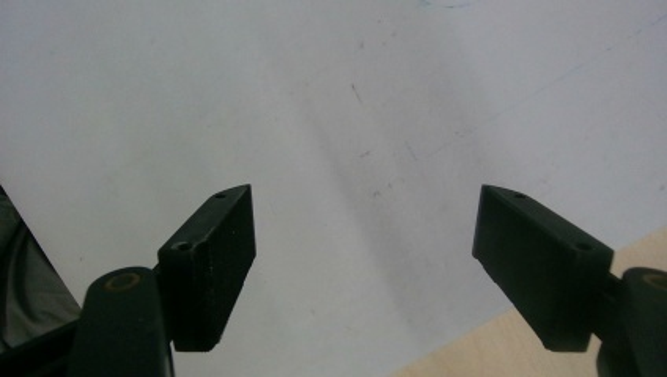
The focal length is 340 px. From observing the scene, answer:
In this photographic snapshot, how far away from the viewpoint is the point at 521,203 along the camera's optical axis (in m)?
0.088

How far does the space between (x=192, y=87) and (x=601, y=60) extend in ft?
0.881

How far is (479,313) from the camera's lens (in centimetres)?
23.2

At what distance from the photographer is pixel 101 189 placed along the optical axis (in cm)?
22.8

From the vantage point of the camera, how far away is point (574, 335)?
7.1 centimetres

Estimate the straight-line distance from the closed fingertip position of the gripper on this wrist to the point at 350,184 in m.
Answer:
0.116

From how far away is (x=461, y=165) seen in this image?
22.7 cm

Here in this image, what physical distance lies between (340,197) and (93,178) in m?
0.166

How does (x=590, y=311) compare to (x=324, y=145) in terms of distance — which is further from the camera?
(x=324, y=145)

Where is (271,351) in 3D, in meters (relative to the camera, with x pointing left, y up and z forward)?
(0.042, -0.112, 0.234)

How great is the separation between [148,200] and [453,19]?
23.4 centimetres

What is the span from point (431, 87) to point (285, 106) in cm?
9.7

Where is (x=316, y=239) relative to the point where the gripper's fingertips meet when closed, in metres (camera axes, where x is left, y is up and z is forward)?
(0.019, -0.028, 0.118)

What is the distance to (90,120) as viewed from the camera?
225 mm

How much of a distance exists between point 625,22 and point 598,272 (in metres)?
0.240

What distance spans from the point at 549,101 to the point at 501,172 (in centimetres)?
5.6

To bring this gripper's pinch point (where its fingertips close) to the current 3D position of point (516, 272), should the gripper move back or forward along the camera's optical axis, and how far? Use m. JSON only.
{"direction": "back", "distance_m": 0.027}

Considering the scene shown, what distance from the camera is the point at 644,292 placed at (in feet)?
0.201

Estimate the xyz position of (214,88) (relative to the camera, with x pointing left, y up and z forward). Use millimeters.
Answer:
(77, 65, 224)

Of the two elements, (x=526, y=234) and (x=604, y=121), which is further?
(x=604, y=121)

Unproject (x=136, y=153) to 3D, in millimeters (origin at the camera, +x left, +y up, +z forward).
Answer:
(131, 23, 227)

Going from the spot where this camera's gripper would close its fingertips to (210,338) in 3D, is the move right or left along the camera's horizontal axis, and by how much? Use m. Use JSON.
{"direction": "left", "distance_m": 0.035}

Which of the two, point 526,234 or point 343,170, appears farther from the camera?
point 343,170

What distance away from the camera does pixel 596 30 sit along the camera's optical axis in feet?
0.725

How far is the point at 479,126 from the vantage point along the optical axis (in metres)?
0.225
